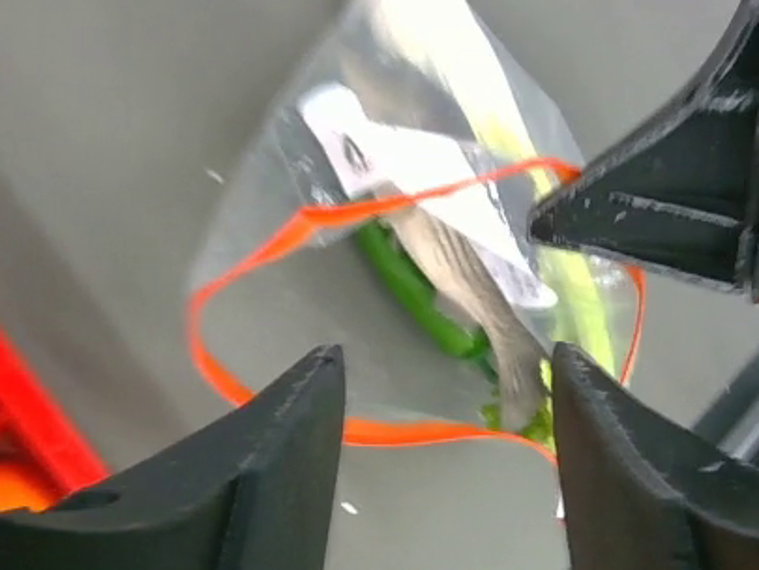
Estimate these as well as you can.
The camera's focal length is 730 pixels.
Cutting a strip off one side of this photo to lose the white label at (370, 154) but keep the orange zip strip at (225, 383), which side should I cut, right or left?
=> right
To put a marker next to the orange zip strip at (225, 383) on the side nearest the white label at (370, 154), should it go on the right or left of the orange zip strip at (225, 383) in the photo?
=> right
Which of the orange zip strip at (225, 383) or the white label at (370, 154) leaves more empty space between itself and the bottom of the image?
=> the white label
